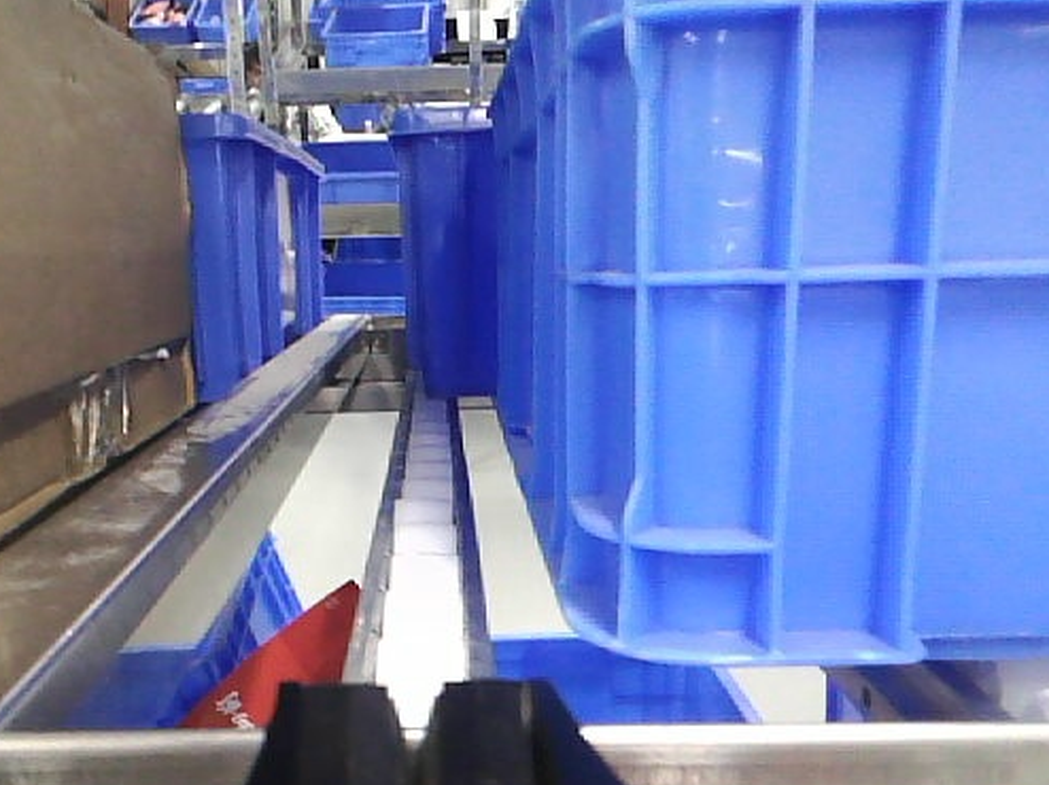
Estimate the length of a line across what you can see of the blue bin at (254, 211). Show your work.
Physical span: about 16.0 cm
Edges: (249, 120), (263, 359)
Span in the image = sqrt((263 - 249)^2 + (359 - 120)^2) = 239 px
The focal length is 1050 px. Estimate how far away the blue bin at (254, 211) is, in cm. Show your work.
Depth = focal length * physical span / span in the image = 1050 * 16.0 / 239 = 70.3 cm
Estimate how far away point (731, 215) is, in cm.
21.2
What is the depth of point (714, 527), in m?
0.228
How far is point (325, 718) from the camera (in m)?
0.104
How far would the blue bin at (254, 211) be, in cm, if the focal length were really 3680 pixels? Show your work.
Depth = focal length * physical span / span in the image = 3680 * 16.0 / 239 = 246.4 cm
